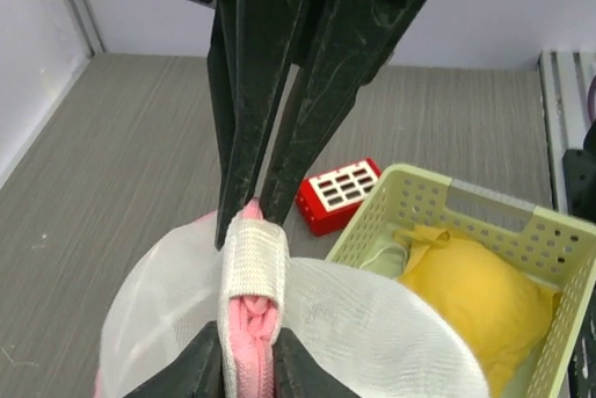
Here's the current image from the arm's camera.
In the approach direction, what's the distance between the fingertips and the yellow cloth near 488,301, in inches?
7.6in
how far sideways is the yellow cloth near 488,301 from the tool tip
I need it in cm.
21.7cm to the right
